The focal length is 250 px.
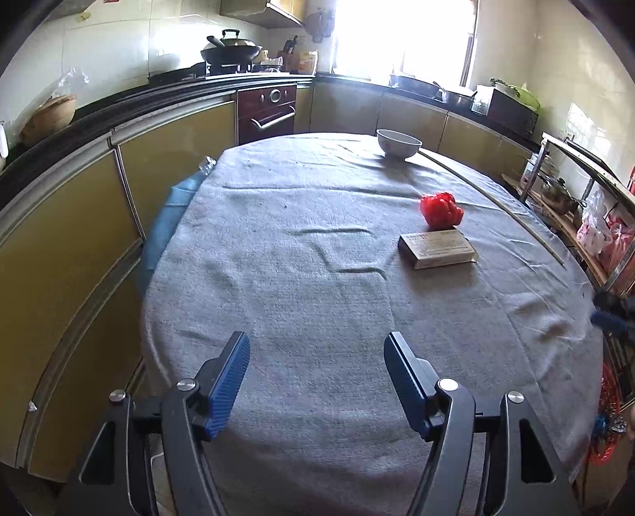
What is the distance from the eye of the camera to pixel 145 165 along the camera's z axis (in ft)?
1.169

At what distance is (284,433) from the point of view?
134 mm

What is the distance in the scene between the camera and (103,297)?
31.3 cm

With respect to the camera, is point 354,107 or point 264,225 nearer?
point 264,225

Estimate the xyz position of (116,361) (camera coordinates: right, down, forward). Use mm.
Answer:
(-407, 201, 346)

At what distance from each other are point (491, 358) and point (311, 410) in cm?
18.1

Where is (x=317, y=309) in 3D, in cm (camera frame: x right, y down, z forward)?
(0.0, 4.5, 21.6)

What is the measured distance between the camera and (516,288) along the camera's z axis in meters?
0.266

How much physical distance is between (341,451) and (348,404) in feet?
0.120

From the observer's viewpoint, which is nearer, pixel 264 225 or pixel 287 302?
pixel 287 302

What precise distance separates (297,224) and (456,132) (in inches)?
59.55

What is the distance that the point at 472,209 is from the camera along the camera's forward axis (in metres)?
0.420

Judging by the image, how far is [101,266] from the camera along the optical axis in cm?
30.2

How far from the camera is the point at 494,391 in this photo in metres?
0.160

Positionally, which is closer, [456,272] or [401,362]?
[401,362]

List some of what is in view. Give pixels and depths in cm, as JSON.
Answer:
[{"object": "crumpled red wrapper", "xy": [441, 210], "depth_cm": 31.4}, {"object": "flat box", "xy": [437, 249], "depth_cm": 27.7}]

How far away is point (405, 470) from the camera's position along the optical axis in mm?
116

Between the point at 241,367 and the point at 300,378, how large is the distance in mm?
82
